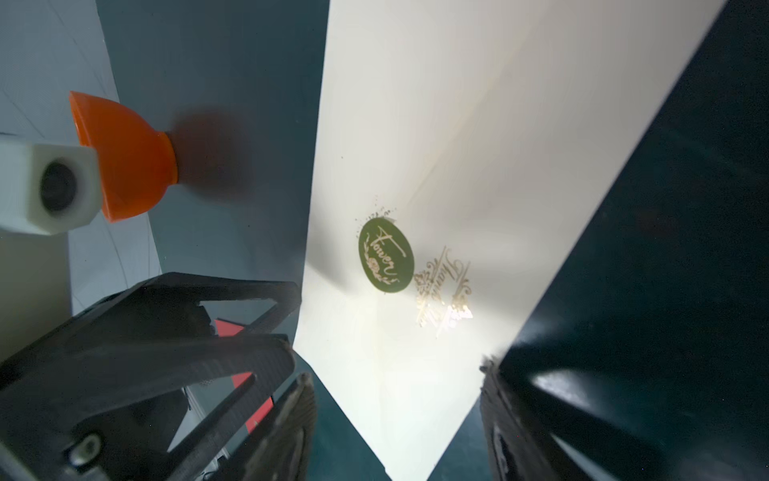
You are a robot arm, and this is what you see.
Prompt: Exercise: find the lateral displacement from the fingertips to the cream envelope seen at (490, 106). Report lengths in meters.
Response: 0.027m to the right.

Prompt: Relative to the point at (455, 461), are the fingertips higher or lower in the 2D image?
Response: The fingertips are higher in the 2D image.

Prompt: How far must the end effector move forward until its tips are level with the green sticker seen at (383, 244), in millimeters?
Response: 38mm ahead.

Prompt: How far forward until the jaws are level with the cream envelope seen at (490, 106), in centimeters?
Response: Still 2.1cm.

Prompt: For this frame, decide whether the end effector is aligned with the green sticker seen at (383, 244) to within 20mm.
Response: no

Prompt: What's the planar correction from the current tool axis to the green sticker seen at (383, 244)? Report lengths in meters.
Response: It's 0.004m to the left and 0.034m up in the gripper's frame.

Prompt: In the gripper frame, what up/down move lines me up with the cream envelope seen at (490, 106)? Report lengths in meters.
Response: Move 0.084m up.

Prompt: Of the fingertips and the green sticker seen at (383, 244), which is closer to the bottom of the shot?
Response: The fingertips are closer to the bottom edge than the green sticker seen at (383, 244).

